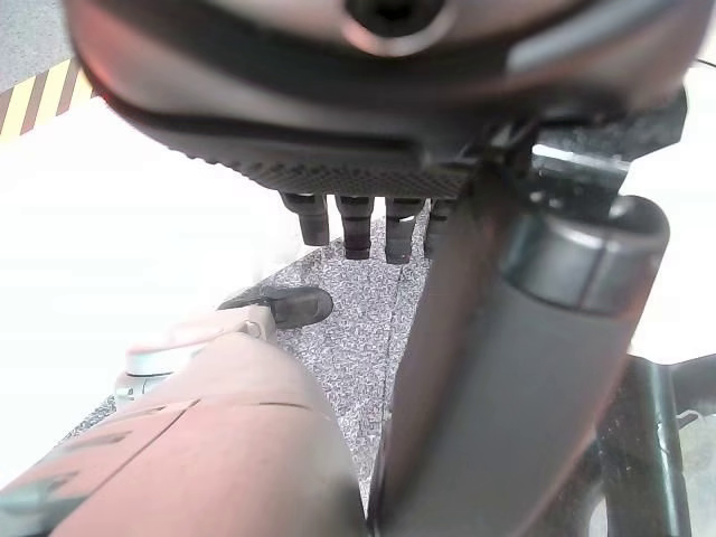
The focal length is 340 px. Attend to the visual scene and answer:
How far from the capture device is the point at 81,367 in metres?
0.554

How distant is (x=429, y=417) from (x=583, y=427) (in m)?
0.028

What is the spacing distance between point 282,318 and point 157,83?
1.796 feet

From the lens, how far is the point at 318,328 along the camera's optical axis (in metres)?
0.625

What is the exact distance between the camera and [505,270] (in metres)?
0.054

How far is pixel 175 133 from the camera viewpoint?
2.41 inches

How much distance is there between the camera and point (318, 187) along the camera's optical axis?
85mm

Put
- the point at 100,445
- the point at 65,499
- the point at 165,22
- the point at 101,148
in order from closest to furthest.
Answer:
the point at 165,22 → the point at 65,499 → the point at 100,445 → the point at 101,148

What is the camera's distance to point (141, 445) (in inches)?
5.77

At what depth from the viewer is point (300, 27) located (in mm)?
46

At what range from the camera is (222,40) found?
0.154ft

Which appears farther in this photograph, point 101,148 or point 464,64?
point 101,148

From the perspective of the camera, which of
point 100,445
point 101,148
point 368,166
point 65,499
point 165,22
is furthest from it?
point 101,148

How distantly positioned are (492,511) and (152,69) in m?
0.104

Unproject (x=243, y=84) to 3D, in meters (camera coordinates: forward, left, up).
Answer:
(0.052, 0.020, 0.030)

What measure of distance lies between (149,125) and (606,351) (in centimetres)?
8.7

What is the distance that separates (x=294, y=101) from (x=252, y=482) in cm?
12.5

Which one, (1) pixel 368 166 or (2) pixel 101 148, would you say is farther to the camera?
(2) pixel 101 148

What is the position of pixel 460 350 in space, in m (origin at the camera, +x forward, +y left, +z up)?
(0.063, -0.016, -0.013)

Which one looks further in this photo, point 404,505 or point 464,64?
point 404,505

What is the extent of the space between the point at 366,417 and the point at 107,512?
55.2 centimetres

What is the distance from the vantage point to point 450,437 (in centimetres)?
6.9

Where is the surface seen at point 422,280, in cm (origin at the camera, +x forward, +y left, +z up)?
(66.7, -9.9, 0.2)
